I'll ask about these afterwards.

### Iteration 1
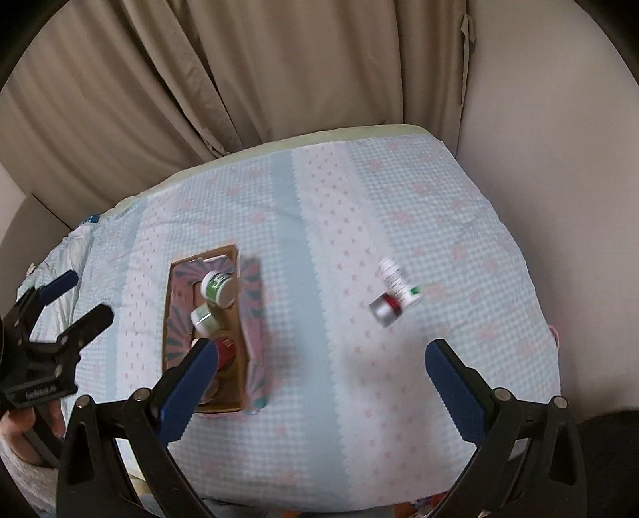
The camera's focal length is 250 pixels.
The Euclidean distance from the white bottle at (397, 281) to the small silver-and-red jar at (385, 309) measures 5.7 centimetres.
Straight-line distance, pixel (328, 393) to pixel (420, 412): 16.7 centimetres.

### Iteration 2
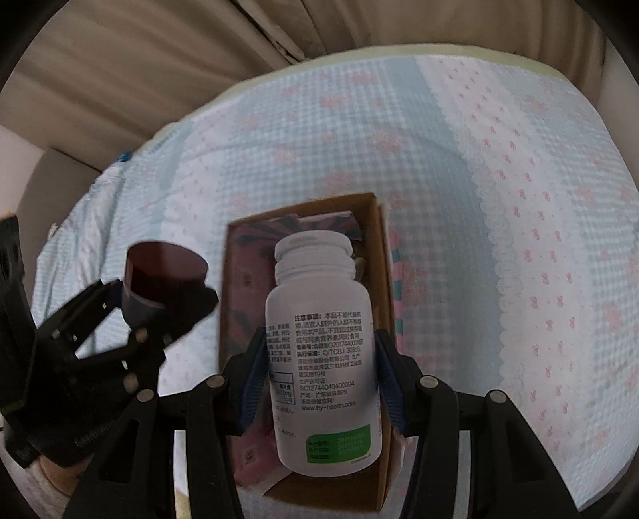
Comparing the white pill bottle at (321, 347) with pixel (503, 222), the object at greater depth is pixel (503, 222).
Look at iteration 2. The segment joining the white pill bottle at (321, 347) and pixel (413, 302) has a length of 20.5 centimetres.
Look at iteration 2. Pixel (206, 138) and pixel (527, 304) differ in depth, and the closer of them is pixel (527, 304).
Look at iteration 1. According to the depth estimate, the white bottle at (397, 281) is 43.6 centimetres from the camera.
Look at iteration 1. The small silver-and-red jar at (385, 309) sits 42.0 centimetres from the camera.
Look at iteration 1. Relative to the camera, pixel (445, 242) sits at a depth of 49.6 centimetres.
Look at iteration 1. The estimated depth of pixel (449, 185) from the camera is 57.6 centimetres.
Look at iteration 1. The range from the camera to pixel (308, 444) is 34.3 centimetres.
